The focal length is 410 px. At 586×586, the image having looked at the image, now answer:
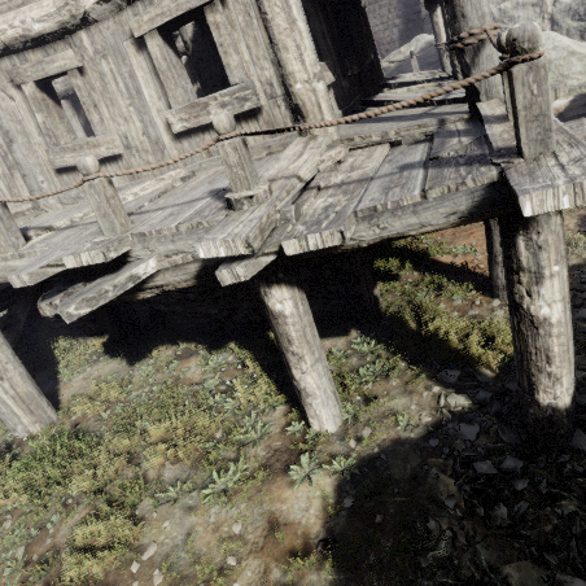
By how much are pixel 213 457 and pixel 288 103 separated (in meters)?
4.42

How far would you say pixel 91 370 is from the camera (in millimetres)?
7632

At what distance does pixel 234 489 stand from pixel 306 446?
879 millimetres

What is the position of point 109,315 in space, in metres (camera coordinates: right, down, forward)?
(-3.44, 0.43, 7.86)

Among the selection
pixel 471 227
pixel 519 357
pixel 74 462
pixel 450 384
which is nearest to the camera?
pixel 519 357

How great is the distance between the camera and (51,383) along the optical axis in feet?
25.2

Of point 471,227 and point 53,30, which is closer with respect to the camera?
point 53,30

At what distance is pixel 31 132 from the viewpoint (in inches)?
265

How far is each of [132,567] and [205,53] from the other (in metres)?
7.94

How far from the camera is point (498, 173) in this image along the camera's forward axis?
2.80 meters

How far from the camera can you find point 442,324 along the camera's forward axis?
515cm

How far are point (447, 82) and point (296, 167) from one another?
6198 millimetres

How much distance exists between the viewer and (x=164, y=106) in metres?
5.79

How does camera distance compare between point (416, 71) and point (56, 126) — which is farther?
point (416, 71)

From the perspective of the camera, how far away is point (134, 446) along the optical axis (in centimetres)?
525

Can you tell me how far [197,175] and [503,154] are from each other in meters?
4.22

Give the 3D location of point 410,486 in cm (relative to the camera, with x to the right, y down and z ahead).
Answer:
(108, 178, 378)

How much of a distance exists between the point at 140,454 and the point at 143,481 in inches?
26.8

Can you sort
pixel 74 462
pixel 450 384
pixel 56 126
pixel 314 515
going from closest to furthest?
pixel 314 515 < pixel 450 384 < pixel 74 462 < pixel 56 126

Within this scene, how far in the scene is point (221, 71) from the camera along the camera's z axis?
790 cm

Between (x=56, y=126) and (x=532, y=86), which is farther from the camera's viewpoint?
(x=56, y=126)

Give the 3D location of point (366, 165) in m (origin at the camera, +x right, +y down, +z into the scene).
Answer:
(0.79, -1.37, 4.47)

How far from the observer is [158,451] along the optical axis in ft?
16.5
